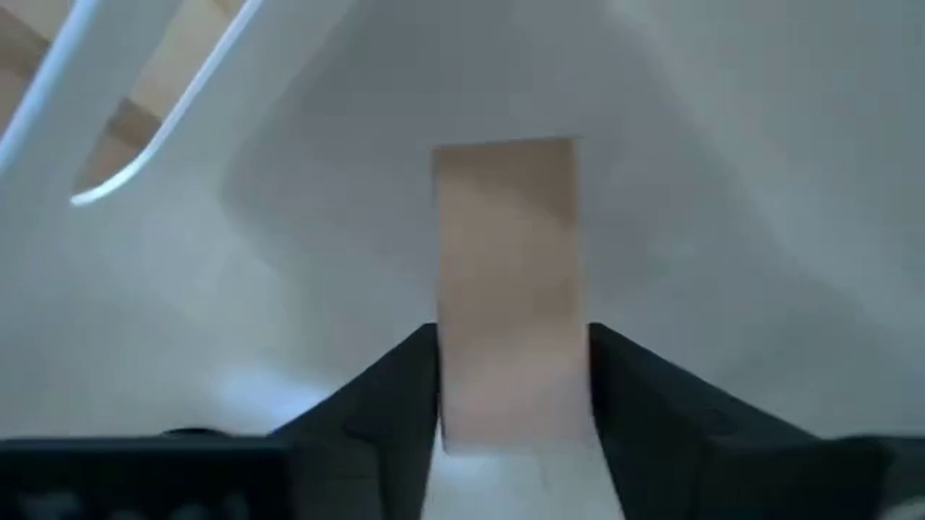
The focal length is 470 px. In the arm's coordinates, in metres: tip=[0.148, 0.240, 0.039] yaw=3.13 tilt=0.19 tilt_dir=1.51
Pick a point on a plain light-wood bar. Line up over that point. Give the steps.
Plain light-wood bar: pixel (505, 247)
Going straight down, the gripper lands at: (516, 340)
Gap right in the image ≈ -0.004 m
Gap up in the image ≈ 0.029 m
Image right, in the arm's axes = (cos(yaw), sin(yaw)) = (cos(3.13), sin(3.13)) = (-1.000, 0.012)
Image up, in the arm's axes = (-sin(yaw), cos(yaw)) = (-0.012, -1.000)
Move = gap right * image right + gap up * image up = -0.004 * (-1.000, 0.012) + 0.029 * (-0.012, -1.000) = (0.004, -0.029) m
Goal = tip + move = (0.148, 0.240) + (0.004, -0.029) = (0.152, 0.211) m
Length of the move = sqrt(0.004^2 + (-0.029)^2) = 0.029 m
Lined up before moving (within 0.02 m)? 0.029 >= 0.02, so no
